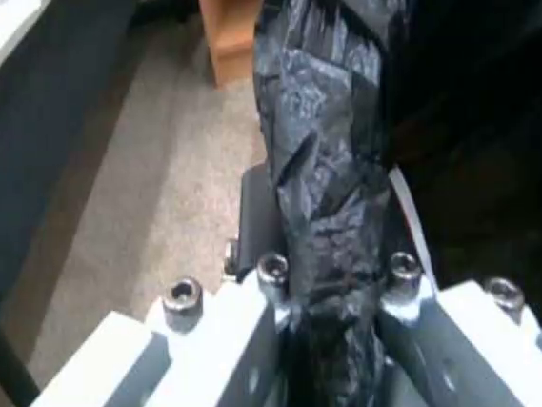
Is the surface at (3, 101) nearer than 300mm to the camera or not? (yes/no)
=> No
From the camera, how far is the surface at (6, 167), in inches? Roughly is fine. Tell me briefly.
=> The surface at (6, 167) appears at a camera distance of 18in.
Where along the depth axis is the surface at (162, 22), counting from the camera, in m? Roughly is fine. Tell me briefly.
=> The depth of the surface at (162, 22) is 1.31m.
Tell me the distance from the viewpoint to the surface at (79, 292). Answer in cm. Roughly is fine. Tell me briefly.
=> The z-distance from the camera to the surface at (79, 292) is 72cm.
